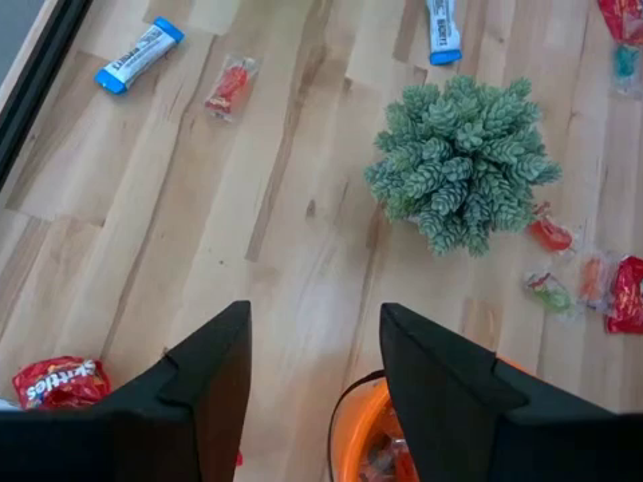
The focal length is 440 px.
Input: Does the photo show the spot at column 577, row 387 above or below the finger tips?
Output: Below
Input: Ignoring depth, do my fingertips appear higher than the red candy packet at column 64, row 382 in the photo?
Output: Yes
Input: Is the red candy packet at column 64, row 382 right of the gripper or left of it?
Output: Left
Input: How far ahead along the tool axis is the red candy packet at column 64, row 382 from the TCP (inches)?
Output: 7.1in
